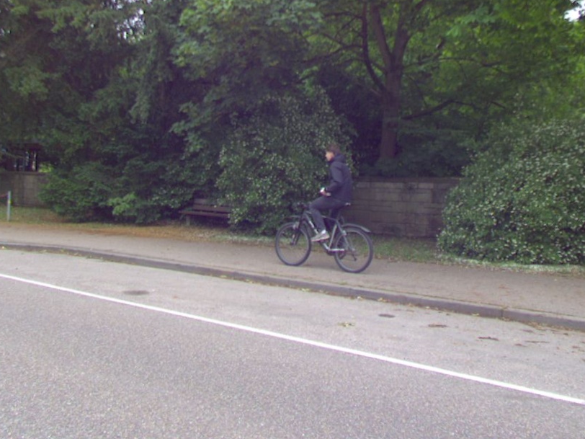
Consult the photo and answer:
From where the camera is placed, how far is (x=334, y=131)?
51.9 feet

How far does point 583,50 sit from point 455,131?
147 inches

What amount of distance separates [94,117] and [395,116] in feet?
24.1

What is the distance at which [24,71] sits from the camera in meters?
16.9

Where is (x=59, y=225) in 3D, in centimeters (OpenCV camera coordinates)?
(-610, 15, 1863)

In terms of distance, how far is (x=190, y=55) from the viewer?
521 inches

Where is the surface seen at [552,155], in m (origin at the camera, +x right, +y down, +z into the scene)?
(4.06, -0.99, 11.42)

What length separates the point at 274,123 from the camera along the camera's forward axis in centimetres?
1613

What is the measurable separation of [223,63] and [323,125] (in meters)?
3.43

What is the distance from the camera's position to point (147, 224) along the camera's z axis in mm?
17577

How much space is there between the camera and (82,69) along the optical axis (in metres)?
18.3

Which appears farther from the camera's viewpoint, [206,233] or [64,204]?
[64,204]

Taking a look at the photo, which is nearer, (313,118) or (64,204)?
(313,118)

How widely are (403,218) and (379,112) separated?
2991 millimetres

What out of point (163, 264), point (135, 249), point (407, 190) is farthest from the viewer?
point (407, 190)

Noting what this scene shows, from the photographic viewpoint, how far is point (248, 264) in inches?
458

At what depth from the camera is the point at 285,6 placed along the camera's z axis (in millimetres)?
11091

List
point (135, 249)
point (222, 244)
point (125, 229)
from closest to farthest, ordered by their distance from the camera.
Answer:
point (135, 249)
point (222, 244)
point (125, 229)

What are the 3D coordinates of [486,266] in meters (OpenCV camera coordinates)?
(3.02, 0.70, 11.54)

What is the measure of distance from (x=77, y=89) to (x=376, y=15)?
8.18 metres

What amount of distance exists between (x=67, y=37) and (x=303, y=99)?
245 inches

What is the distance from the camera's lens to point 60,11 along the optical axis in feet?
52.3
